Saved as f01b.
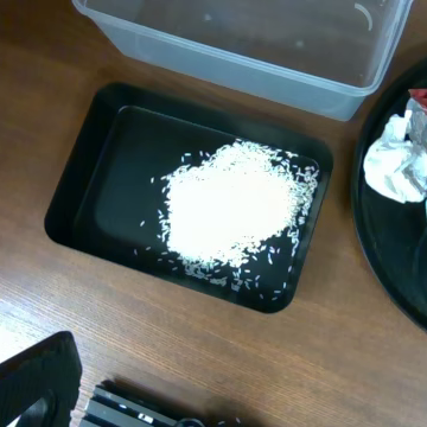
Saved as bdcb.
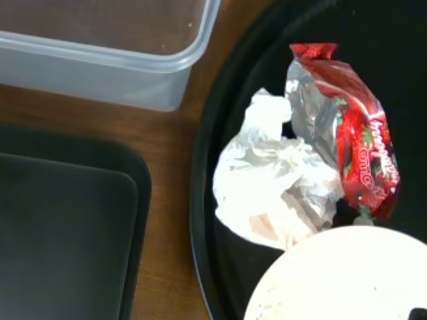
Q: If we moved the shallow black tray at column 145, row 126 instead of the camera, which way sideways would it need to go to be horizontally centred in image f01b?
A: right
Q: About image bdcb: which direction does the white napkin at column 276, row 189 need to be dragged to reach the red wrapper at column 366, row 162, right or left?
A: right
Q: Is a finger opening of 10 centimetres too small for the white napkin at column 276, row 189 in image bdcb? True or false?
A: false
